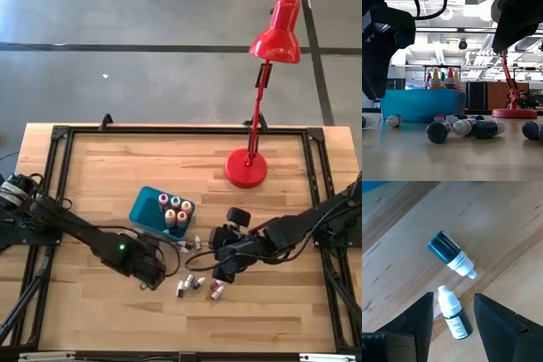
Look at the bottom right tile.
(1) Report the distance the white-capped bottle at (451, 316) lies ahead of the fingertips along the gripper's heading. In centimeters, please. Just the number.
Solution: 2.5
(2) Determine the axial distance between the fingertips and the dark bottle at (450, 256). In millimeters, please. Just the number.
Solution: 32
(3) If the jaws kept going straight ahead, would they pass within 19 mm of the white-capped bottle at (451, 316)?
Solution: no
